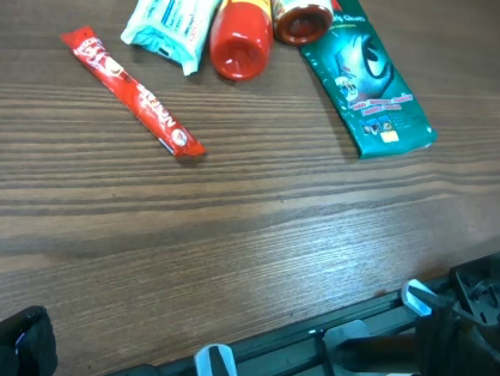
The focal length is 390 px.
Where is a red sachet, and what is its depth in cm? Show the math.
Pixel: (138, 98)
Edges: (73, 31), (190, 154)
Size in the image = √((190 - 73)² + (154 - 31)²) = 170 px
Actual size ≈ 14.7 cm
Distance from the camera = focal length × actual size / size in the image = 390 × 14.7 / 170 = 33.7 cm
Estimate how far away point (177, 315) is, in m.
0.289
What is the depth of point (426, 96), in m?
0.526
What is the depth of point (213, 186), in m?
0.344
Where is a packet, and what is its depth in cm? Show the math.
Pixel: (170, 20)
Edges: (138, 4), (206, 33)
Size in the image = √((206 - 138)² + (33 - 4)²) = 74 px
Actual size ≈ 6.6 cm
Distance from the camera = focal length × actual size / size in the image = 390 × 6.6 / 74 = 34.8 cm
